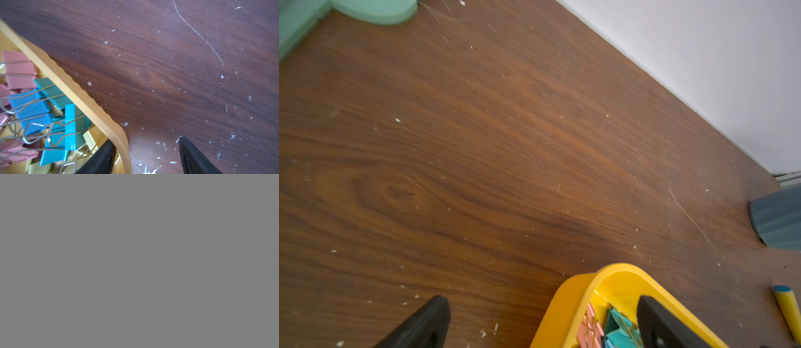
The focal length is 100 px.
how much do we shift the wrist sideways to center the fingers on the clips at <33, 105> 13.8 centimetres to the left
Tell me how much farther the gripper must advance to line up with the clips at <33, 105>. approximately 3.6 centimetres
